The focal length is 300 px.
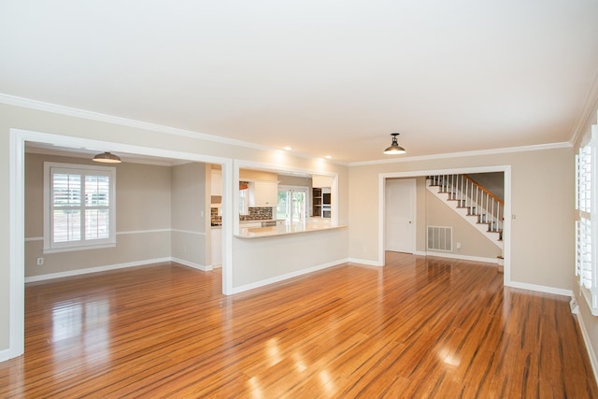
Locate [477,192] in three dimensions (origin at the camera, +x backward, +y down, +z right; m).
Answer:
(-7.88, -0.19, 4.65)

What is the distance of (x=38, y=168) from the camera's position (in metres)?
5.68

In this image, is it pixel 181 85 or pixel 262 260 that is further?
pixel 262 260

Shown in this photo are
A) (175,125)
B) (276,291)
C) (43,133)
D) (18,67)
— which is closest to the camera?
(18,67)

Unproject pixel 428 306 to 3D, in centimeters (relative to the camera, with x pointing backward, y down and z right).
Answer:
(-431, 153, 184)

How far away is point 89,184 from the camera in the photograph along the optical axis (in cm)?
628

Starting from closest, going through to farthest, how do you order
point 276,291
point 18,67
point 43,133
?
point 18,67 → point 43,133 → point 276,291

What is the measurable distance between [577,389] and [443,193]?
6.02m

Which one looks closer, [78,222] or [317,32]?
[317,32]

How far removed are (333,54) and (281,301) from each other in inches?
140

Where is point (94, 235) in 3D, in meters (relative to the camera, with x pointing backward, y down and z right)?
(-6.34, 0.76, -4.27)

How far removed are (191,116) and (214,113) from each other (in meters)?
0.33

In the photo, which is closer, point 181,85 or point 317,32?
point 317,32

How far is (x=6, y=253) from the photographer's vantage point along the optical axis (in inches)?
113

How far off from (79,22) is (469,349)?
4131mm

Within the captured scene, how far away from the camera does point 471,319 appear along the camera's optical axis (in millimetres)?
3877

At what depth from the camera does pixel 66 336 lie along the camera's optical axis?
3.38 meters

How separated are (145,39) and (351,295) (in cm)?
425

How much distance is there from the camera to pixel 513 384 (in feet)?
8.25

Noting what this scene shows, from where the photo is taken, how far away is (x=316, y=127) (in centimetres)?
399

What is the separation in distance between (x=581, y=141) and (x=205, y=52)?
14.3 ft

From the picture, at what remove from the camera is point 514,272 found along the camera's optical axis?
5.30 m

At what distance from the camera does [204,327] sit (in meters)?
3.61
